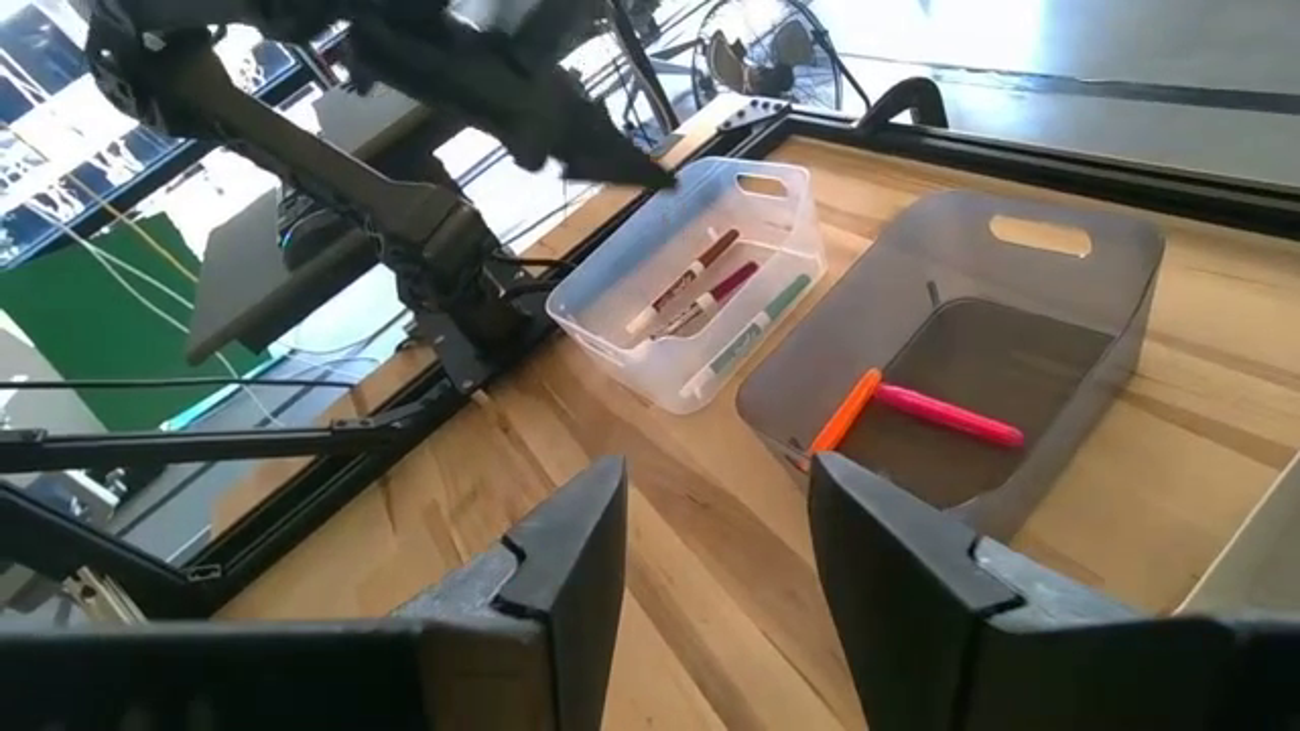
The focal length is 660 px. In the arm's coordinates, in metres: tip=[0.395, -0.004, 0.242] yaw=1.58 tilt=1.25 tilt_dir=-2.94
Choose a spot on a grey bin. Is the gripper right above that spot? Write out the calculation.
Grey bin: pixel (976, 348)
Where the gripper would land: below the picture
Gap right in the picture ≈ 0.072 m
Gap up in the picture ≈ 0.244 m
Picture right, in the arm's axes = (cos(yaw), sin(yaw)) = (cos(1.58), sin(1.58)) = (-0.009, 1.000)
Picture up, in the arm's axes = (-sin(yaw), cos(yaw)) = (-1.000, -0.009)
Move = gap right × picture right + gap up × picture up = 0.072 × (-0.009, 1.000) + 0.244 × (-1.000, -0.009) = (-0.245, 0.070) m
Target = tip + move = (0.395, -0.004) + (-0.245, 0.070) = (0.150, 0.066) m
Distance to move = √((-0.245)² + 0.070²) = 0.255 m
Lined up (within 0.02 m)? 0.255 ≥ 0.02, so no
